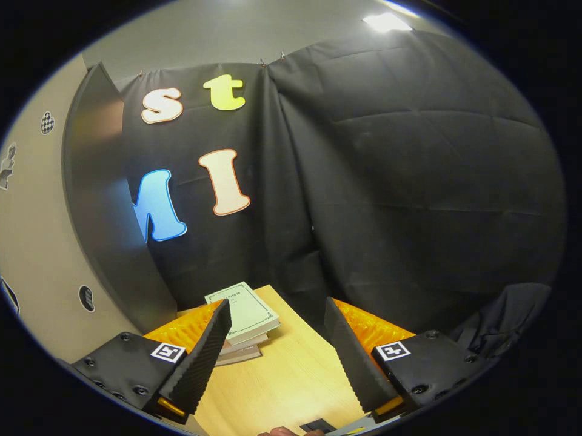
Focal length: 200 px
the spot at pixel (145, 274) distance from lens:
36.4 cm
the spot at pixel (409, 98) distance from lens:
46.3 cm
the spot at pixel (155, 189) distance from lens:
58.5 cm
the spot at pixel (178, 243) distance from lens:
66.7 cm
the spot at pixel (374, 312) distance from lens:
67.2 cm
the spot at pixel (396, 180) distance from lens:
58.1 cm
